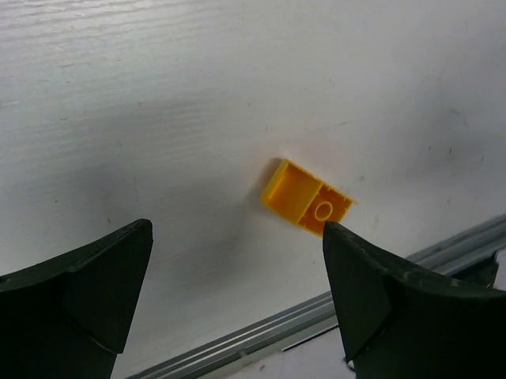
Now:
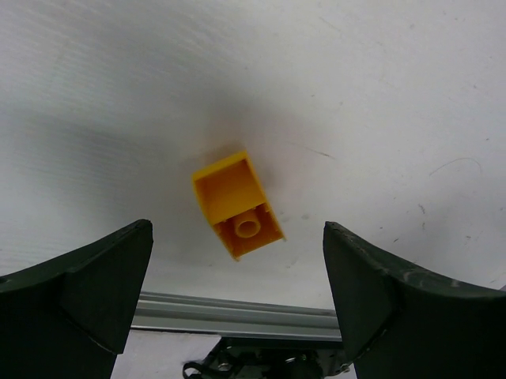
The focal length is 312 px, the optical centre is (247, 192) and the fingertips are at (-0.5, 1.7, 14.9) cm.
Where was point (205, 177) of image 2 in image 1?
[273, 195]
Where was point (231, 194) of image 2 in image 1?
[296, 194]
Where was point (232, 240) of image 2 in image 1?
[317, 226]
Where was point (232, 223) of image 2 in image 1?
[310, 213]
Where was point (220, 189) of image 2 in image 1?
[287, 196]
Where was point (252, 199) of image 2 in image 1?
[313, 188]
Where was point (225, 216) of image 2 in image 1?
[302, 212]
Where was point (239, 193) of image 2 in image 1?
[301, 189]
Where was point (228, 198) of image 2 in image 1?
[296, 198]
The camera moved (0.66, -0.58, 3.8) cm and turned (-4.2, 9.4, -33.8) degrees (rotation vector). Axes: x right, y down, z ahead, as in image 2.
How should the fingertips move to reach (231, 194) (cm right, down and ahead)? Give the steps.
Same point in image 1: (296, 194)
Lens distortion: small
With the camera's turn undone = (296, 194) rotated by (4.2, -9.4, 33.8) degrees = (245, 184)
Parallax in x = 245 − 231 = 14 px
Pixels from centre = 245 − 247 = -2 px
Depth = (focal length × move right − pixels from centre × move ahead) ÷ parallax = (312 × 0.66 − (-2) × 3.8) ÷ 14 = (205.92 − (-7.6)) ÷ 14 = 213.52 ÷ 14 = 15.3 cm
Right of the camera = (x − centre x) × depth ÷ focal length = (231 − 247) × 15.3 ÷ 312 = -0.8 cm
Down from the camera = (y − centre y) × depth ÷ focal length = (194 − 192) × 15.3 ÷ 312 = 0.1 cm
From the fingertips = (right, down, depth) − fingertips = (-0.8, 0.1, 15.3) − (-0.5, 1.7, 14.9) = (-0.3, -1.6, 0.4) cm
Would closing now pinch that exact spot? maybe
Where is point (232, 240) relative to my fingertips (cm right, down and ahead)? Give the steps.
Same point in image 1: (317, 226)
Lens distortion: small
With the camera's turn undone = (317, 226) rotated by (4.2, -9.4, 33.8) degrees = (244, 222)
Parallax in y = 222 − 240 = -18 px
Pixels from centre = 222 − 192 = 30 px
Depth = (focal length × move down − pixels from centre × move ahead) ÷ parallax = (312 × (-0.58) − 30 × 3.8) ÷ (-18) = (-180.96 − 114) ÷ (-18) = -294.96 ÷ (-18) = 16.4 cm
Right of the camera = (x − centre x) × depth ÷ focal length = (232 − 247) × 16.4 ÷ 312 = -0.8 cm
Down from the camera = (y − centre y) × depth ÷ focal length = (240 − 192) × 16.4 ÷ 312 = 2.5 cm
From the fingertips = (right, down, depth) − fingertips = (-0.8, 2.5, 16.4) − (-0.5, 1.7, 14.9) = (-0.3, 0.8, 1.5) cm
Would closing now pinch that exact spot? maybe
